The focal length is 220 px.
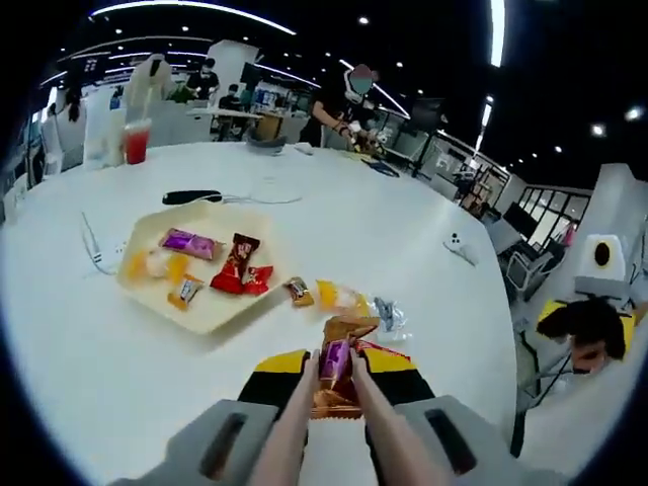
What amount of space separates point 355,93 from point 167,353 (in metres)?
1.608

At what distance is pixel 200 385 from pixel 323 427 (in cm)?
11.1

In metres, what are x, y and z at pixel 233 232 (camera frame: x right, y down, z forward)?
(-0.139, -0.027, 0.283)

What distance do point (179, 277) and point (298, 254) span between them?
175mm

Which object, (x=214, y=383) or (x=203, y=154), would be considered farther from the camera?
(x=203, y=154)

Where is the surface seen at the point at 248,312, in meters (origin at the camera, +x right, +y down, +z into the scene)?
(-0.088, 0.066, 0.211)

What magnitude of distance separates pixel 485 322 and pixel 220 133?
4258 millimetres

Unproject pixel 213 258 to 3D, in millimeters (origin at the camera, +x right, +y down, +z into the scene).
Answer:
(-143, 9, 232)

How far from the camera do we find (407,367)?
0.076 meters

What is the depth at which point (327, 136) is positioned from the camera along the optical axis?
1308 millimetres

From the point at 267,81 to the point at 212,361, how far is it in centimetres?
580.0

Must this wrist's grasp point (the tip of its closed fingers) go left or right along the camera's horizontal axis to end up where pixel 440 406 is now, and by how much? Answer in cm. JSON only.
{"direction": "right", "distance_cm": 3.7}

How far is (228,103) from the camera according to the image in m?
2.805

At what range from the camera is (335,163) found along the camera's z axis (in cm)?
97.0

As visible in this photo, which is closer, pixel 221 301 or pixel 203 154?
pixel 221 301

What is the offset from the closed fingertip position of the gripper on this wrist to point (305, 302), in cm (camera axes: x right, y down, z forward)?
(-2.7, 0.9, 11.9)

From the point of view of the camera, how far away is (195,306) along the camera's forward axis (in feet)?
0.597

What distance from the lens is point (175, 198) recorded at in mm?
299

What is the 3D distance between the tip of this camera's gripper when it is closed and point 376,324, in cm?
3.6

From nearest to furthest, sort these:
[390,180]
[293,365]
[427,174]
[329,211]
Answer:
[293,365] < [329,211] < [390,180] < [427,174]

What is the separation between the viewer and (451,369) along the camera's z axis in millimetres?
225

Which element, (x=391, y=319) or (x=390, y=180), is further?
(x=390, y=180)

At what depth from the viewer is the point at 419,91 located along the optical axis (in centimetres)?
377.8

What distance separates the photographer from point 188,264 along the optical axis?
0.213 metres

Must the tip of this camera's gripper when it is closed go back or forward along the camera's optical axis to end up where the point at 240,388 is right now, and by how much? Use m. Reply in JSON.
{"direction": "forward", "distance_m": 0.019}

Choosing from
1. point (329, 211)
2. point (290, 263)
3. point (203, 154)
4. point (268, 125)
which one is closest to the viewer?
point (290, 263)

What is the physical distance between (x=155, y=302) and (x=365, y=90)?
158.9cm
